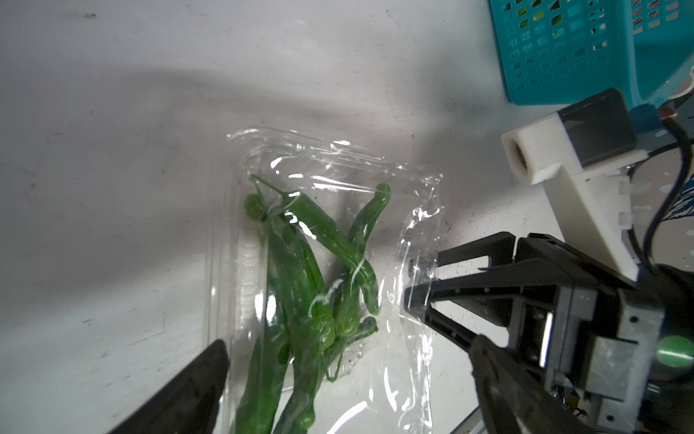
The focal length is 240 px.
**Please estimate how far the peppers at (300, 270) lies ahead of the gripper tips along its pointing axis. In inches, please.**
Around 2.1 in forward.

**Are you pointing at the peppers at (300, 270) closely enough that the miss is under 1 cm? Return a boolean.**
false

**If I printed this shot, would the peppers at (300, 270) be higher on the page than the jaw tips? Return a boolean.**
True.

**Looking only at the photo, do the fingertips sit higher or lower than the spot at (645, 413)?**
In the photo, the fingertips appear higher than the spot at (645, 413).

